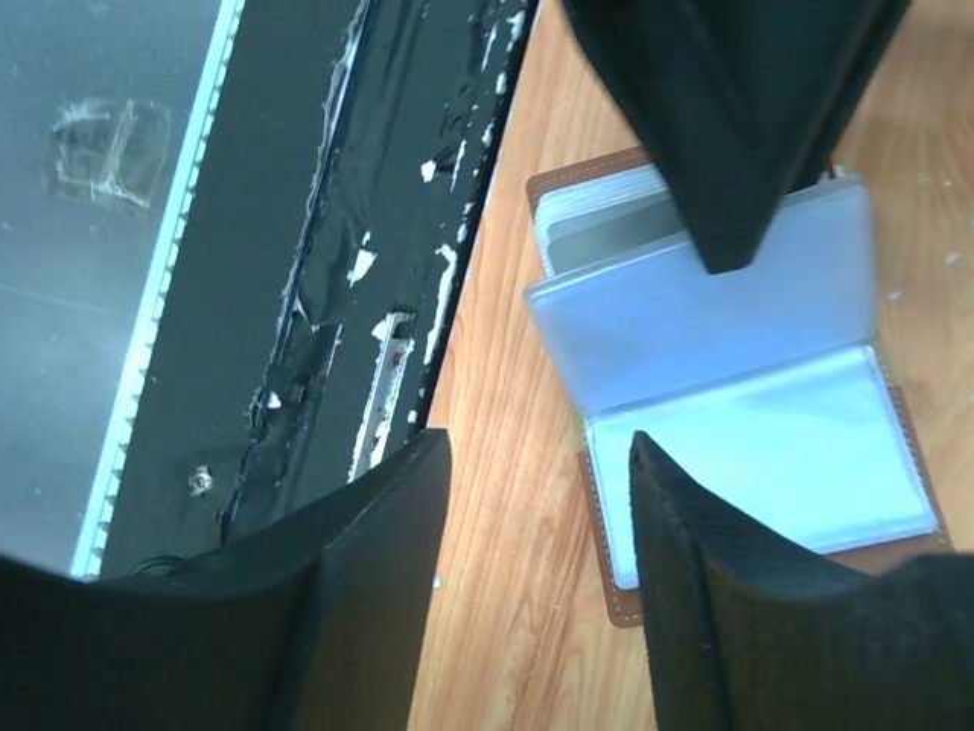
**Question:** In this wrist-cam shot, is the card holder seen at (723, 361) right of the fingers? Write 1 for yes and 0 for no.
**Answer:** 1

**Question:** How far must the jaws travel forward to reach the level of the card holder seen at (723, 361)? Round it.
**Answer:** 0.05 m

